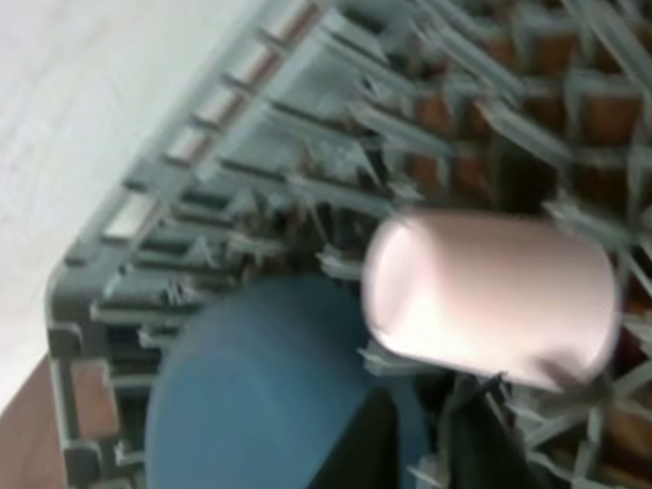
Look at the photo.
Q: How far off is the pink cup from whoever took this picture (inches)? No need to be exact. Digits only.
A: 8
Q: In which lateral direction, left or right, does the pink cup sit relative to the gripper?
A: right
